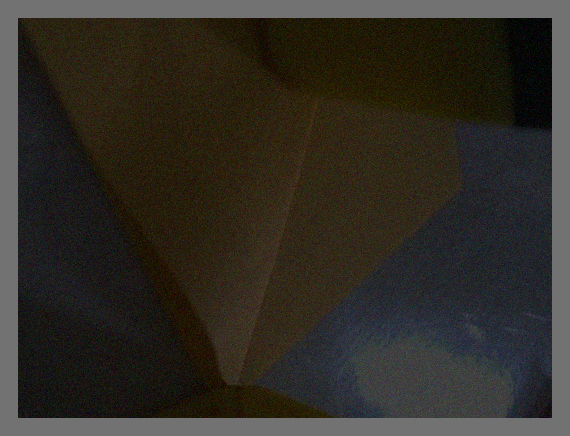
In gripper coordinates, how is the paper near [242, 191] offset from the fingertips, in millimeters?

1 millimetre to the right, 42 millimetres up and 14 millimetres forward.

